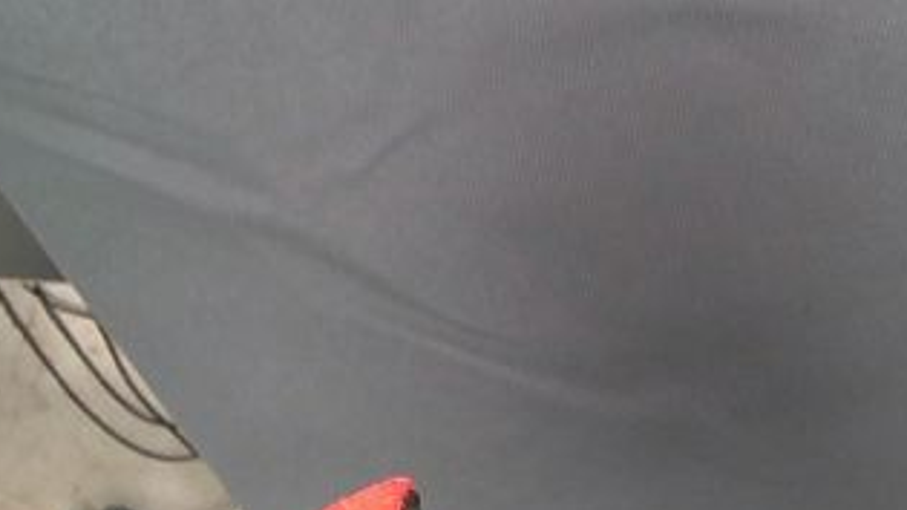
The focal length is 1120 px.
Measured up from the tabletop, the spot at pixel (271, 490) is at 0.0 cm.
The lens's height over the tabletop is 23.0 cm.
